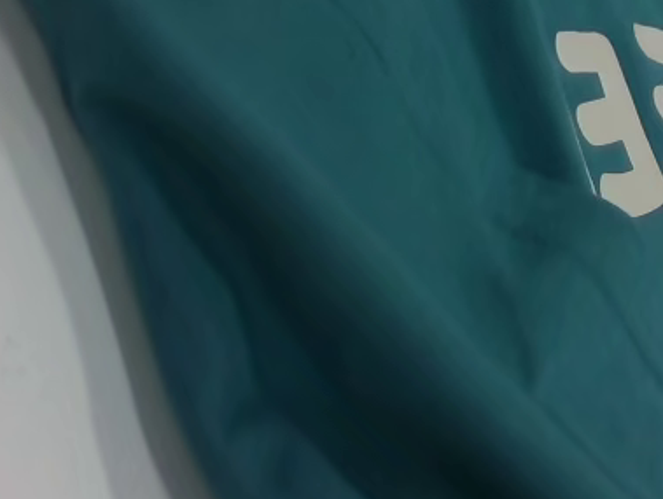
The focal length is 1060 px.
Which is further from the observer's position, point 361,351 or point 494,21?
point 494,21

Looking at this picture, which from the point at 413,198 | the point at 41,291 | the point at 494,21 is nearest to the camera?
the point at 41,291

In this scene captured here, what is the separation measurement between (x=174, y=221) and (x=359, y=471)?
0.053m

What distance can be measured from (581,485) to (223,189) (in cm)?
8.1

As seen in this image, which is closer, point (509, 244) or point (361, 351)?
point (361, 351)

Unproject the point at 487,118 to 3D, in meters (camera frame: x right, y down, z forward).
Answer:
(0.036, -0.030, 0.243)

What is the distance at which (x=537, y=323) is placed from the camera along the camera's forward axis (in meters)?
0.220

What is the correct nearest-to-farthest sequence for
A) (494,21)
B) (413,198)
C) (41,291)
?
(41,291) < (413,198) < (494,21)

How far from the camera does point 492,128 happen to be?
242 millimetres

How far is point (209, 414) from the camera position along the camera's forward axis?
176 millimetres

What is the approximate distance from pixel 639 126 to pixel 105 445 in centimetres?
18.5

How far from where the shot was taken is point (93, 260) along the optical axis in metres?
0.179

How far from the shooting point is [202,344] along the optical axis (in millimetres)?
177

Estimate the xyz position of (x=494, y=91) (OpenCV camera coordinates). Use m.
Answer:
(0.038, -0.037, 0.247)

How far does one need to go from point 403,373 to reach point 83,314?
5.3cm

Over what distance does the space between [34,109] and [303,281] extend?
0.053m

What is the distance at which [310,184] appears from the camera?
0.580ft

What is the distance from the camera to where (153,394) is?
178 millimetres

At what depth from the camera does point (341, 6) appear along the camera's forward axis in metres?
0.219

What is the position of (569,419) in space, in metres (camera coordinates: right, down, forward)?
(0.048, 0.034, 0.215)

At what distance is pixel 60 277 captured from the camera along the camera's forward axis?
174 millimetres

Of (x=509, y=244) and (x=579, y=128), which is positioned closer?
(x=509, y=244)

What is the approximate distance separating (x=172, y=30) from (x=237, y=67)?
0.054ft
